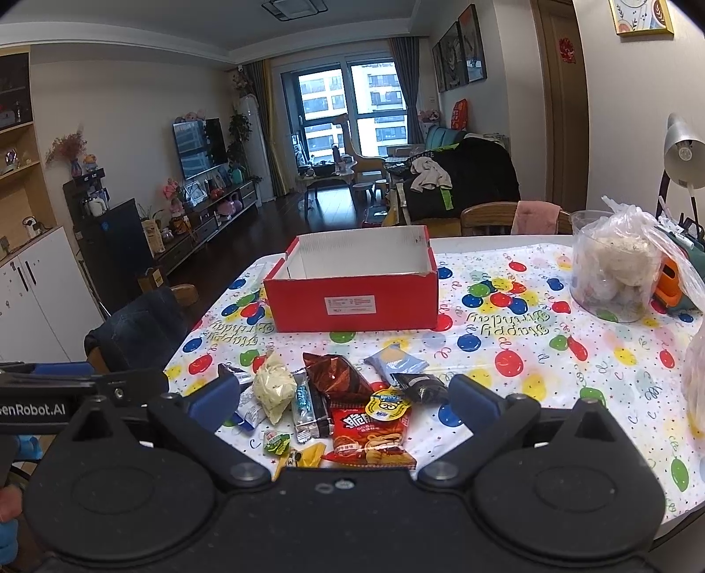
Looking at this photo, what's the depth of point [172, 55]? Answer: I'd say 258.0 centimeters.
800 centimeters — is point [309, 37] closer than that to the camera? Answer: yes
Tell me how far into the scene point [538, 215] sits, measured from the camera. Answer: 92.2 centimeters.
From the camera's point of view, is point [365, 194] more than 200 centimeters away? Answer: yes
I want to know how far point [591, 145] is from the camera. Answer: Close to 98.8 centimeters.
